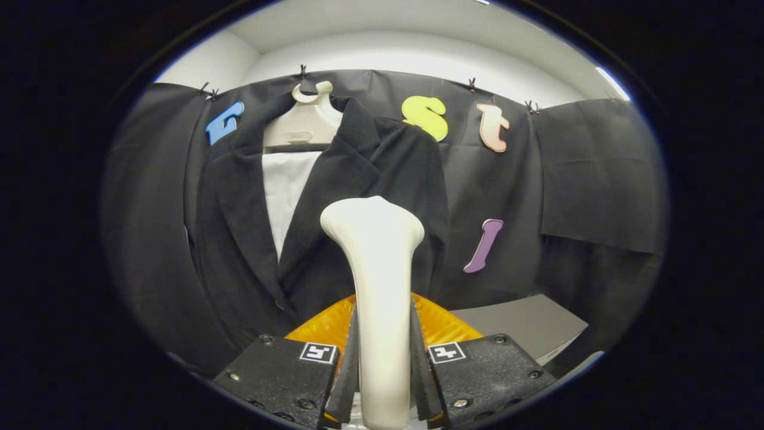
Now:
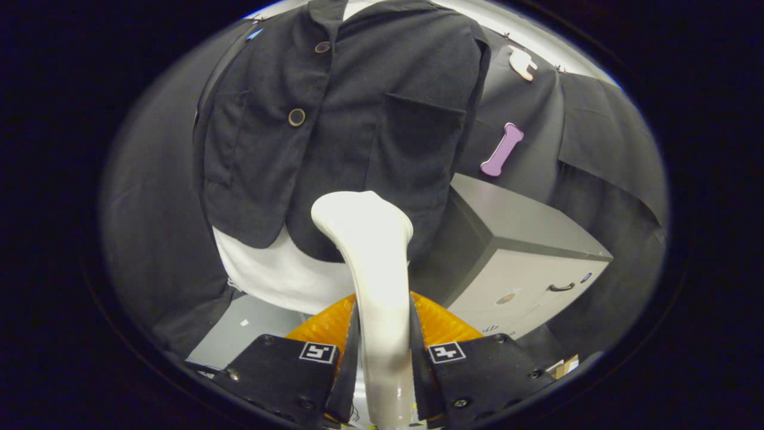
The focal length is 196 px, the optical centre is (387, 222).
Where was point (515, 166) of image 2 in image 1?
[499, 254]
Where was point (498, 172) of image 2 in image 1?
[482, 265]
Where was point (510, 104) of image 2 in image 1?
[485, 198]
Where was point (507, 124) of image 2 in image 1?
[485, 222]
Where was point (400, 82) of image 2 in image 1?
hidden
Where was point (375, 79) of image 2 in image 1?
hidden
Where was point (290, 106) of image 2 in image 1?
hidden
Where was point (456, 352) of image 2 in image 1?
on the gripper
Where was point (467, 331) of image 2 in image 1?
on the gripper
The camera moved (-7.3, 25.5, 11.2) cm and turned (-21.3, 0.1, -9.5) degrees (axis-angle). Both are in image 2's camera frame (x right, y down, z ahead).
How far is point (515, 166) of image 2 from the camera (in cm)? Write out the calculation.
Same point in image 1: (499, 254)
Lens distortion: too large to triangulate
Depth ≈ 73.2 cm
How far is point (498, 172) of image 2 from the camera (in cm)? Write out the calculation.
Same point in image 1: (482, 265)
Lens distortion: too large to triangulate
Depth ≈ 75.3 cm
